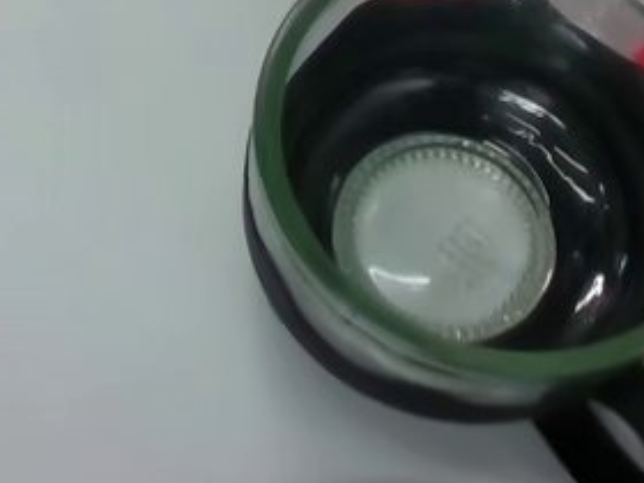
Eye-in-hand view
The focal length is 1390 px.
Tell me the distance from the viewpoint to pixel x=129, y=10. 0.266 meters
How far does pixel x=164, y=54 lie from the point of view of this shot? 0.263 meters
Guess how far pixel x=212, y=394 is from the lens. 0.243 meters
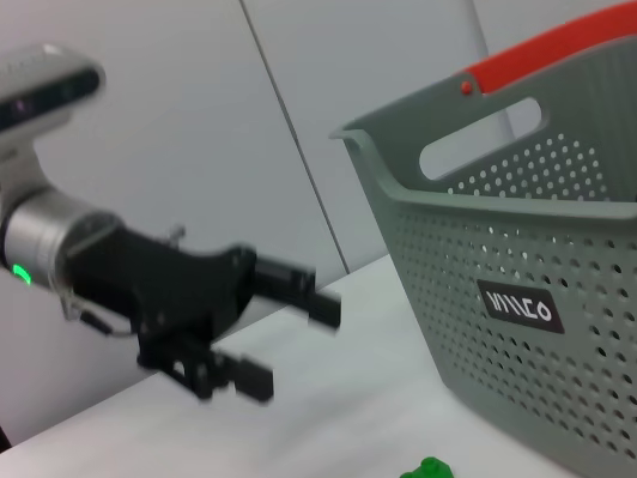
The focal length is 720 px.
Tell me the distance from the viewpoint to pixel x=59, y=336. 0.749 meters
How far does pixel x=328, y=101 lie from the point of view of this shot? 0.791 meters
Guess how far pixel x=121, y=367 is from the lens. 0.771 meters
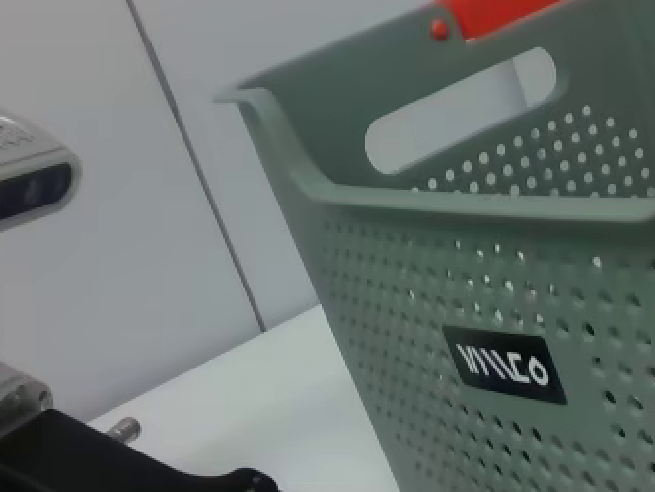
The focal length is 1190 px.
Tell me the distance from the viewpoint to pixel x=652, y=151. 0.579 meters
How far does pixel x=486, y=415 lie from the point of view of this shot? 0.384 meters
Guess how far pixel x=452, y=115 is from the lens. 0.871 meters
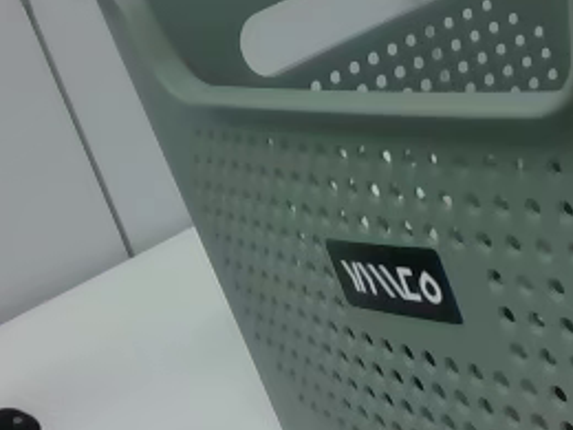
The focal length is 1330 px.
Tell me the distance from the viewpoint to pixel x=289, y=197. 0.395 meters
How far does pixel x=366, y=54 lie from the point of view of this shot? 0.554 meters
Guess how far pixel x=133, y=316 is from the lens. 0.732 meters
